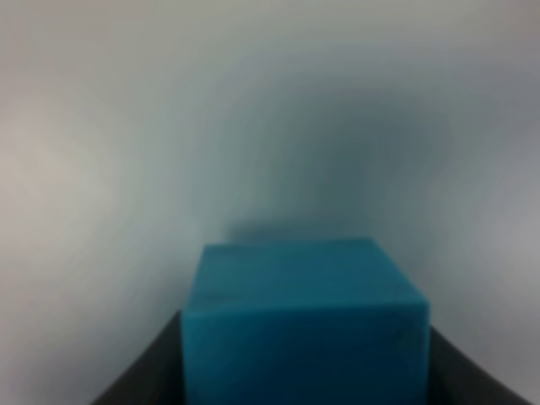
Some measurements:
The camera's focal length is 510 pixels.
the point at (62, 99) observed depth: 13cm
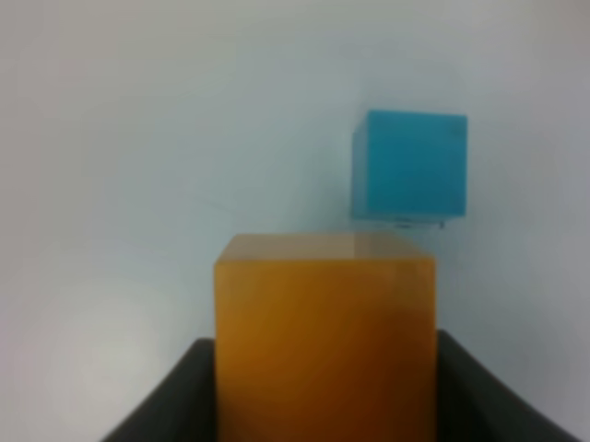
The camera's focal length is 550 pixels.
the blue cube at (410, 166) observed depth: 21cm
